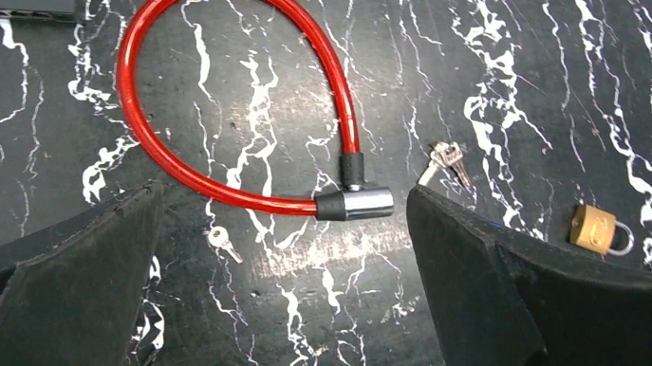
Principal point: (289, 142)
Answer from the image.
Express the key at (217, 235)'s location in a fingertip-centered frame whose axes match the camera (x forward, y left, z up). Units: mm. (173, 54, -55)
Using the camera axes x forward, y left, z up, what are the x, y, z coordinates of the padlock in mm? (355, -265, -72)
